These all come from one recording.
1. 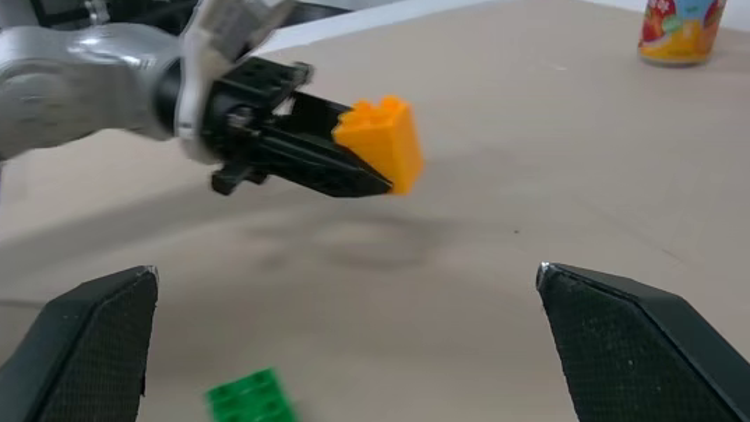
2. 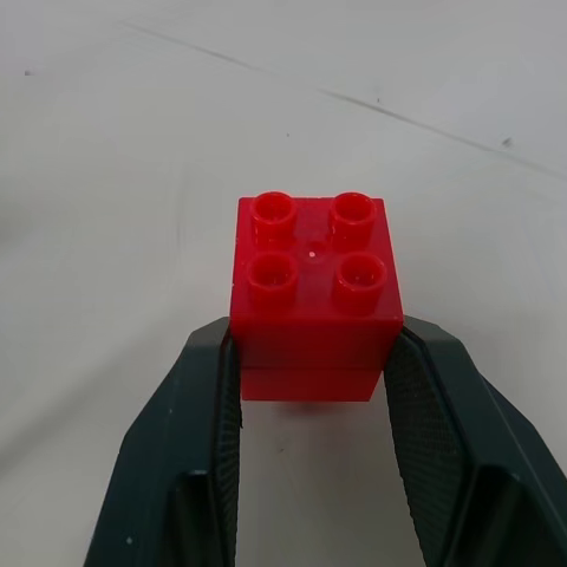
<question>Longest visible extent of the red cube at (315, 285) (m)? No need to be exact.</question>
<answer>0.04 meters</answer>
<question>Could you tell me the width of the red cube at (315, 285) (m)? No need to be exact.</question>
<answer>0.03 meters</answer>
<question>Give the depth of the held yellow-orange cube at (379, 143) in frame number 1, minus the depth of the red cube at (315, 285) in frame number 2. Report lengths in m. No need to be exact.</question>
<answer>0.18 meters</answer>
